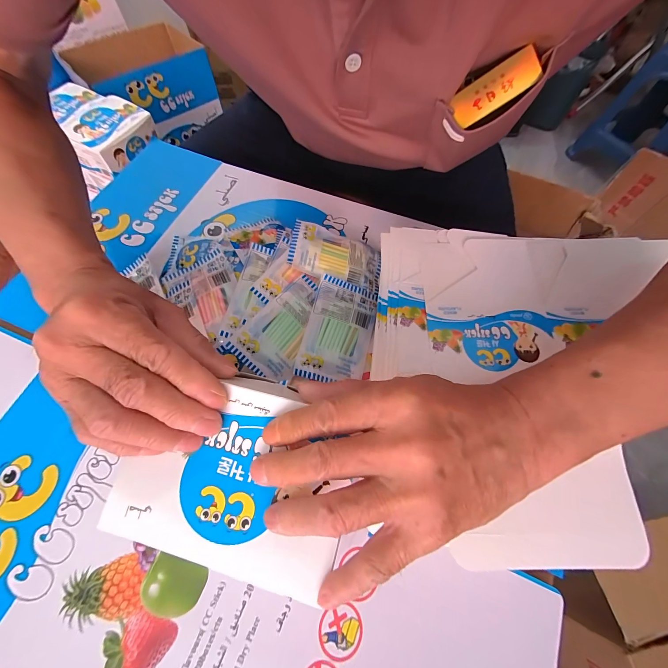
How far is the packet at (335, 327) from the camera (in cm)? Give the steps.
Opposite edges: (353, 284), (323, 382)
True size ≈ 10.1 cm
Apparent size = √((353 − 323)² + (382 − 284)²) = 102 px
Focal length ≈ 290 px
Depth = focal length × true size / apparent size = 290 × 10.1 / 102 = 28.7 cm
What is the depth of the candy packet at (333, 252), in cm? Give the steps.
Opposite edges: (291, 240), (378, 276)
True size ≈ 9.9 cm
Apparent size = √((378 − 291)² + (276 − 240)²) = 94 px
Depth = focal length × true size / apparent size = 290 × 9.9 / 94 = 30.5 cm
